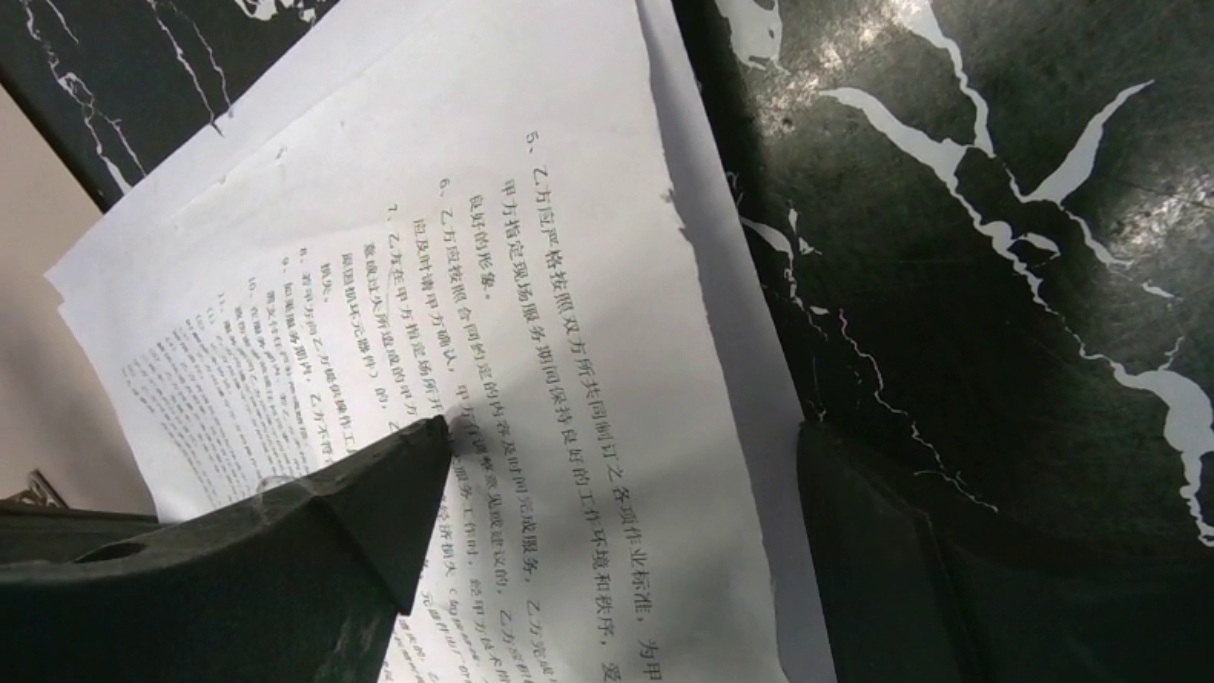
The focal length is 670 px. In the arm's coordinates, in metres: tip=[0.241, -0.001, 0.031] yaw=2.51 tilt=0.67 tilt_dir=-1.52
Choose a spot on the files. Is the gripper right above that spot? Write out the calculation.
Files: at (461, 212)
Going straight down, the gripper lands at: (616, 435)
Gap right in the image ~ -0.036 m
Gap up in the image ~ 0.048 m
Image right, in the arm's axes = (cos(yaw), sin(yaw)) = (cos(2.51), sin(2.51)) = (-0.807, 0.590)
Image up, in the arm's axes = (-sin(yaw), cos(yaw)) = (-0.590, -0.807)
Move = gap right * image right + gap up * image up = -0.036 * (-0.807, 0.590) + 0.048 * (-0.590, -0.807) = (0.001, -0.060) m
New position = tip + move = (0.241, -0.001) + (0.001, -0.060) = (0.242, -0.061) m
Length of the move = sqrt(0.001**2 + (-0.060)**2) = 0.060 m
Lined up (within 0.02 m)? 0.060 >= 0.02, so no
